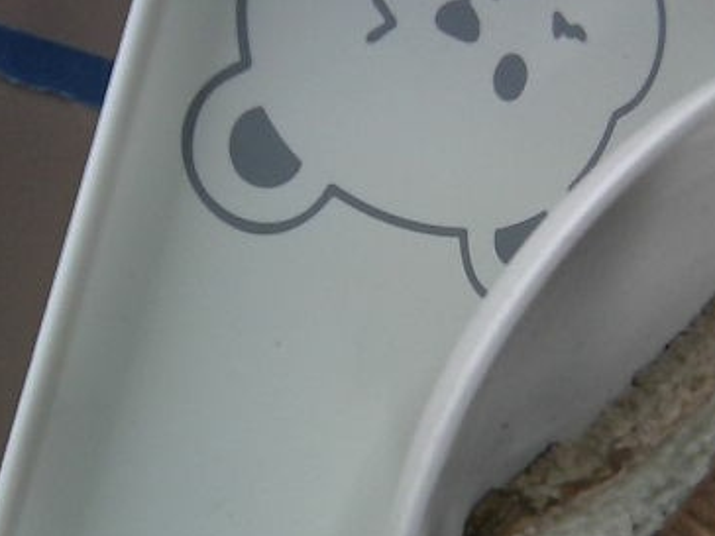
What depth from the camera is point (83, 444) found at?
18.6 centimetres

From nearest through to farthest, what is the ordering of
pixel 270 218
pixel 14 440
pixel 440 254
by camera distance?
pixel 14 440 → pixel 270 218 → pixel 440 254

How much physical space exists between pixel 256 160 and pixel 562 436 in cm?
8.9

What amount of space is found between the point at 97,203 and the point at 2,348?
35mm

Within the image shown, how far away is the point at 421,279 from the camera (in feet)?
0.712

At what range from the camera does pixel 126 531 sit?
0.193m

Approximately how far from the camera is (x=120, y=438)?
0.622 ft

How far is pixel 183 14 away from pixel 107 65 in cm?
1.9

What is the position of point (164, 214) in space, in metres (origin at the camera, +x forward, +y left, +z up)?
(0.187, 0.040, 0.011)

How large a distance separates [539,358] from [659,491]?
36 millimetres

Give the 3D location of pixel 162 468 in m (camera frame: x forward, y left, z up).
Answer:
(0.195, 0.043, -0.044)

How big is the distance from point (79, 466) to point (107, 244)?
4.7 centimetres

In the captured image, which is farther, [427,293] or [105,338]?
[427,293]

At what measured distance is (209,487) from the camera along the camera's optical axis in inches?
7.88

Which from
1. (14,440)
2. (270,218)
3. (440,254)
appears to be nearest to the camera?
(14,440)

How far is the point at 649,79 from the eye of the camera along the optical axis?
0.238 metres

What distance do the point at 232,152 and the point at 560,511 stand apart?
100 mm

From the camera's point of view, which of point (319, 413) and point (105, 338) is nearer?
point (105, 338)

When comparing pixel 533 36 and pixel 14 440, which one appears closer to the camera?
pixel 14 440

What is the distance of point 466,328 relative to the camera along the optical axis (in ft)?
0.718

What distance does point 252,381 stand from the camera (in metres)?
0.201

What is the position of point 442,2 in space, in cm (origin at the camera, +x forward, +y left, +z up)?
(21.0, -1.9, 6.0)

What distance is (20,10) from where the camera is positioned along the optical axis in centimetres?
17.2
